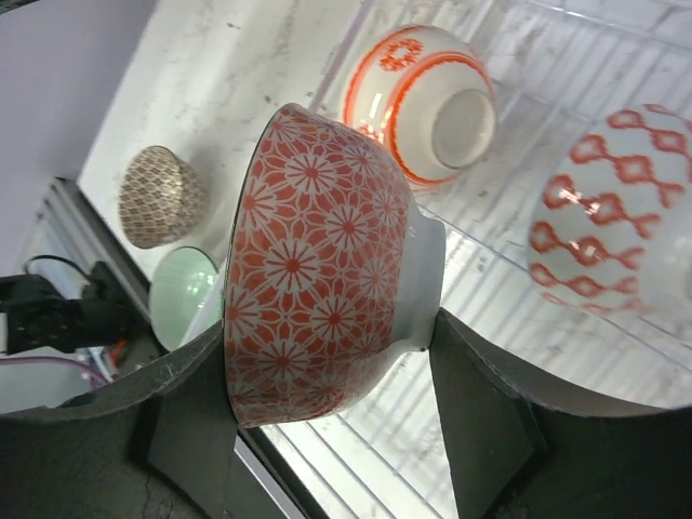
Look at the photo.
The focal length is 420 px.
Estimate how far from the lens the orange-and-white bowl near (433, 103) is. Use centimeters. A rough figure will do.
24 centimeters
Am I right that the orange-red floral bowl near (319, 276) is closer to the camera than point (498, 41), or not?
yes
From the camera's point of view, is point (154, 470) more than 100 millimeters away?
no
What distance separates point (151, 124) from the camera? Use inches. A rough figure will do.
23 inches
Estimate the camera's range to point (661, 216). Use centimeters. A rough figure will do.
18 centimeters
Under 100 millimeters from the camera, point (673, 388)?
no
